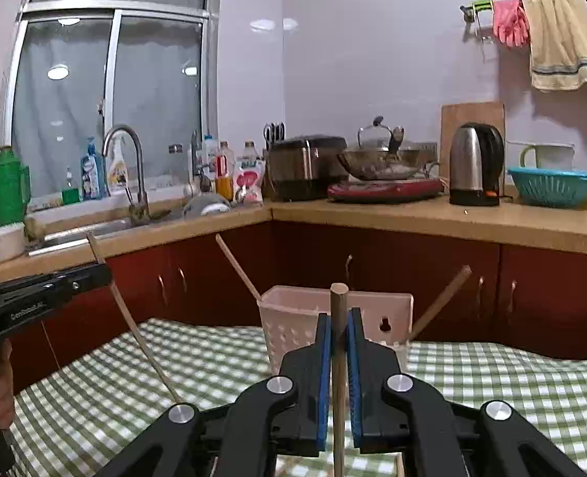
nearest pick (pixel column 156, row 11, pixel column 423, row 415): Pixel column 423, row 415
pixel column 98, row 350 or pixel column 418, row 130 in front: Pixel column 98, row 350
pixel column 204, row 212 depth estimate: 106cm
